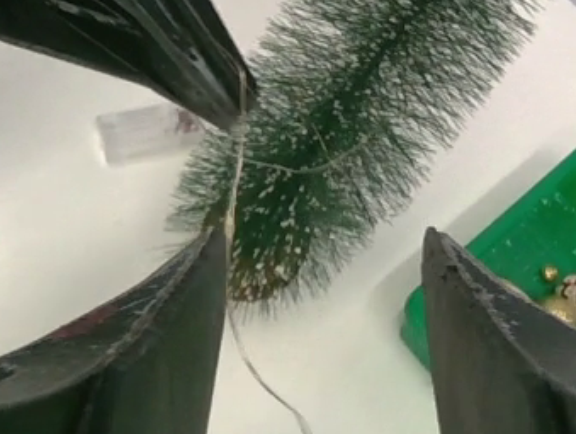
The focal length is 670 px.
the spot at pixel (568, 133) distance to camera - 63.0 centimeters
the spot at pixel (530, 368) distance to camera - 7.7 centimeters
the spot at pixel (466, 337) distance to camera - 10.1 centimeters
the spot at pixel (547, 407) distance to camera - 6.5 centimeters
the spot at pixel (5, 220) distance to camera - 47.4 centimeters
the spot at pixel (131, 145) distance to camera - 51.3 centimeters
